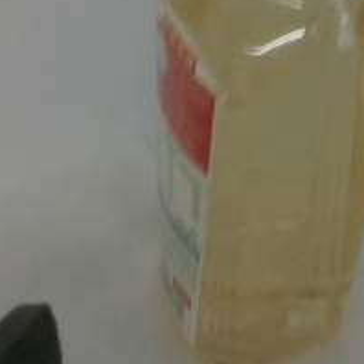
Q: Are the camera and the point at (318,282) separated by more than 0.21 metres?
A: Yes
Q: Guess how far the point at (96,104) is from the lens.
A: 0.42 metres from the camera.
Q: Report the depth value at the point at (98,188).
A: Around 0.37 metres.
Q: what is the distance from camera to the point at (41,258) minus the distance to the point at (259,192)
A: About 0.10 metres further away.
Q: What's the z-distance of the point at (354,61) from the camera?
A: Close to 0.22 metres.
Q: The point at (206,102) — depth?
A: About 0.22 metres from the camera.
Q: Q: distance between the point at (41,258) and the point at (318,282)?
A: Roughly 0.12 metres in a straight line.
